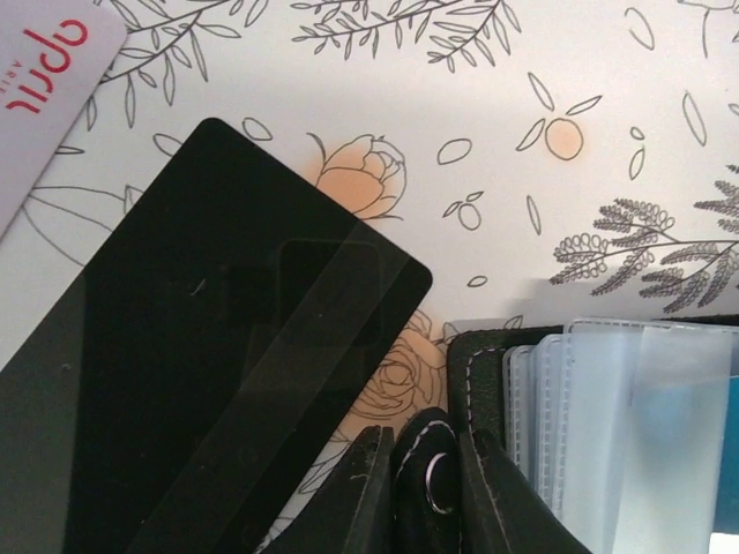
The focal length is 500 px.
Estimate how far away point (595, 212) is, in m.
0.111
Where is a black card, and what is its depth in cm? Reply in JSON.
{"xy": [136, 443], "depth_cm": 8.9}
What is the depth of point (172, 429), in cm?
9.0
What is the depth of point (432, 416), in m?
0.097
